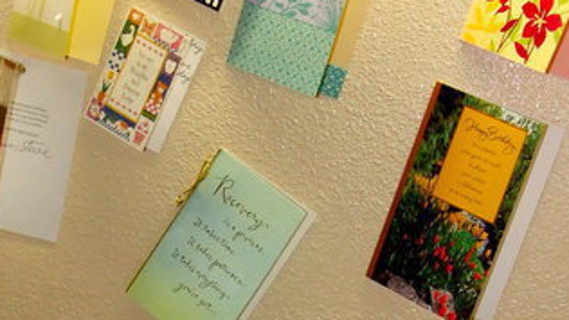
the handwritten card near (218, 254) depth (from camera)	152 cm
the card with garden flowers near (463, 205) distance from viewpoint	148 cm
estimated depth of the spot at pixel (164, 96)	151 cm
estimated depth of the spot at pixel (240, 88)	150 cm
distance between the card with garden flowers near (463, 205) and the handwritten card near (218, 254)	21 cm
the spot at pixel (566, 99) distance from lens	146 cm
